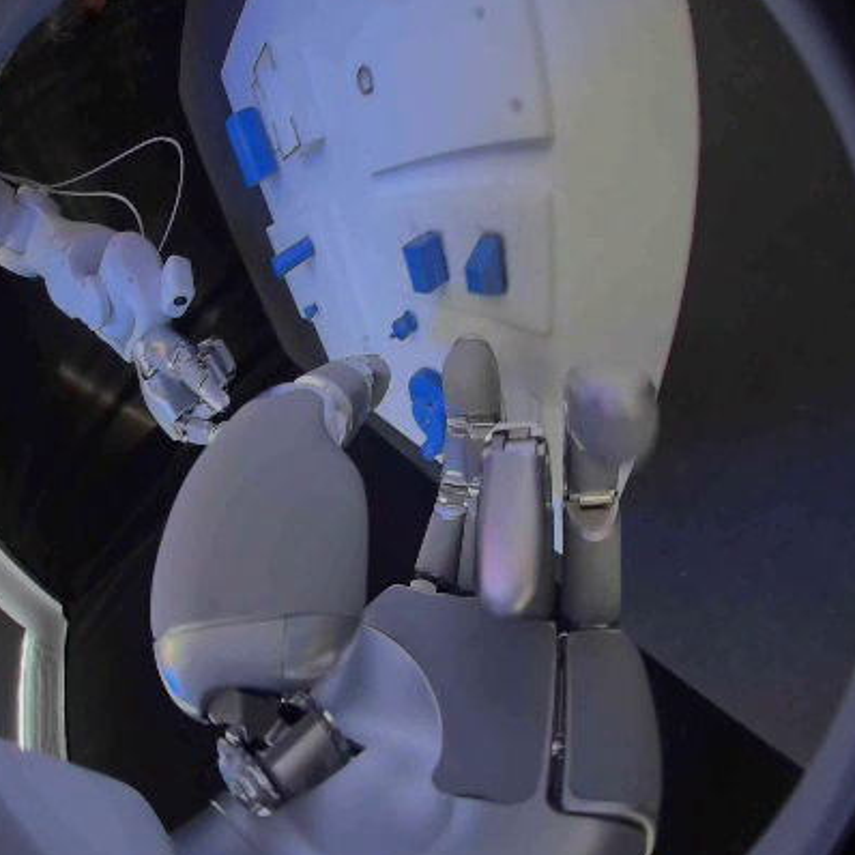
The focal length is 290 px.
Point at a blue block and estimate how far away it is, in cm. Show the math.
Position in the image: (484, 271)
Opposite edges: (486, 235), (486, 295)
Span in the image = 295 - 235 = 60 px
True span ~ 2.2 cm
Depth = focal length * true span / span in the image = 290 * 2.2 / 60 = 10.6 cm
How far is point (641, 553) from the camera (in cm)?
15.4
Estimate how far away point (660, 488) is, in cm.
12.2
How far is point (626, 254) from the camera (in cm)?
8.2
